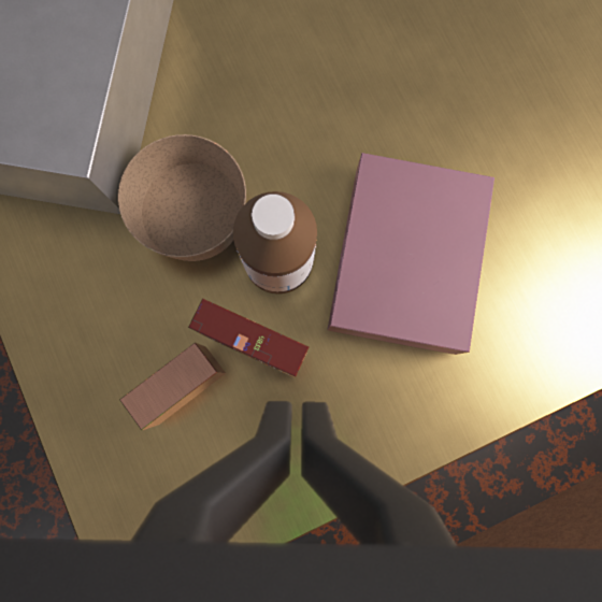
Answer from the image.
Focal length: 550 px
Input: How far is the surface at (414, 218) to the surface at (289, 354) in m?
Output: 0.190 meters
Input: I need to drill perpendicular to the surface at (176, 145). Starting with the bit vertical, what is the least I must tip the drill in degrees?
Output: 82°
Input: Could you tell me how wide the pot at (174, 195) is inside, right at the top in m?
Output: 0.113 meters
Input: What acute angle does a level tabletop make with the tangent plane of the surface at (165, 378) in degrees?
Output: 0°
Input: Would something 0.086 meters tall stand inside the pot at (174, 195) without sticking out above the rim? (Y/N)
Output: N
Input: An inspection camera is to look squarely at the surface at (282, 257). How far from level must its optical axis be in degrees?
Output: 35°
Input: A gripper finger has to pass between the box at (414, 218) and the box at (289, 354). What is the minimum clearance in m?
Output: 0.032 meters
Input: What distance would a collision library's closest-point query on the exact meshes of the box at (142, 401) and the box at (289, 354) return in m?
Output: 0.009 meters
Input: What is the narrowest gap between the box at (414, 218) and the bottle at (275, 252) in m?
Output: 0.026 meters
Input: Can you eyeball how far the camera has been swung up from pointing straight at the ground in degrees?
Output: 8°
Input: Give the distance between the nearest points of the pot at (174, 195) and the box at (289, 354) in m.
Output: 0.053 meters
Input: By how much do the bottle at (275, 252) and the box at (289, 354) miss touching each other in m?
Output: 0.040 meters
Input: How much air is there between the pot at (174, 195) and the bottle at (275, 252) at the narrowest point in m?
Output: 0.007 meters
